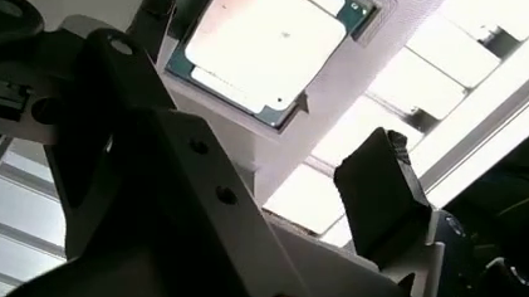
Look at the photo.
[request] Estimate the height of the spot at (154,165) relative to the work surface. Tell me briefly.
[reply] It's 9.9 centimetres up.
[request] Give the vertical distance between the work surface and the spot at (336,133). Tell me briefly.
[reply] It's 0.0 centimetres up.
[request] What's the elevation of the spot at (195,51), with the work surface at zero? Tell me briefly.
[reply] It's 1.7 centimetres up.
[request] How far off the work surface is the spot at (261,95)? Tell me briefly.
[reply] Its height is 1.7 centimetres.
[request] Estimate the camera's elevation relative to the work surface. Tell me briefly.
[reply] It's 16.7 centimetres up.
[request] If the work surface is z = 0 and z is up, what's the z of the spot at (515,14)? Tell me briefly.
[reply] Its height is 0.0 centimetres.
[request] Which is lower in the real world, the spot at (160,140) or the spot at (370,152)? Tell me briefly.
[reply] The spot at (370,152) is lower.
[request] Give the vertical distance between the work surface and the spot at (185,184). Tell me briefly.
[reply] Its height is 10.7 centimetres.
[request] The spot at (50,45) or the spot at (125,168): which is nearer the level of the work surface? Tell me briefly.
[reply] It's the spot at (50,45).
